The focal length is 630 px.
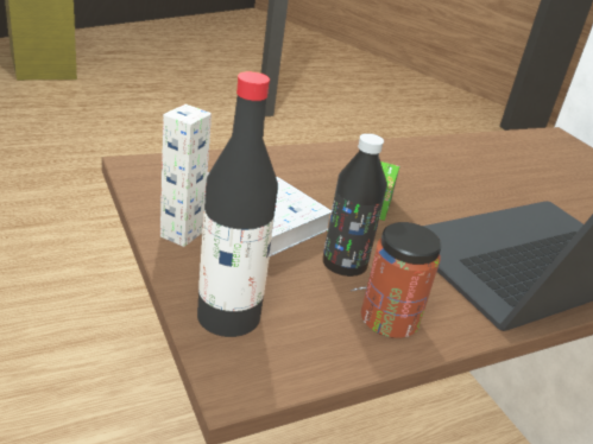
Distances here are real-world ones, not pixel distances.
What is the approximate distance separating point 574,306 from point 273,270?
0.427 meters

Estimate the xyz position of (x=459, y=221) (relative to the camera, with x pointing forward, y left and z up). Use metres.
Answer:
(1.009, -0.265, 0.001)

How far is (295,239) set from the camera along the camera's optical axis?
908 mm

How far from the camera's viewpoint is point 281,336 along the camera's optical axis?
0.746m

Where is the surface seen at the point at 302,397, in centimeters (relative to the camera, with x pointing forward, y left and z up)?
(67.2, -0.6, -18.7)

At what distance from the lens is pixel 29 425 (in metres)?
1.566

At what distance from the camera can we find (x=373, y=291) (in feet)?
2.456

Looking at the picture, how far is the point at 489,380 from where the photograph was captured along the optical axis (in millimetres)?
1831

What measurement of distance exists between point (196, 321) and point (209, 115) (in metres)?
0.259

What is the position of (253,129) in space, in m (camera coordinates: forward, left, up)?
(0.620, 0.042, 0.090)

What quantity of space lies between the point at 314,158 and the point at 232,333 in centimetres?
50.2

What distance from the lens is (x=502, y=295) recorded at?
852 millimetres

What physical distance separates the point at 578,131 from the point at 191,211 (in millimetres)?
1009

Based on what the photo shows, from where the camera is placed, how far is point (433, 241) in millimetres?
727

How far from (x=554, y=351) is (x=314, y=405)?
1122mm

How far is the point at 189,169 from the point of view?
80.9 centimetres

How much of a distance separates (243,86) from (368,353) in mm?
346

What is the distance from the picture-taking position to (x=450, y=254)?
922 millimetres
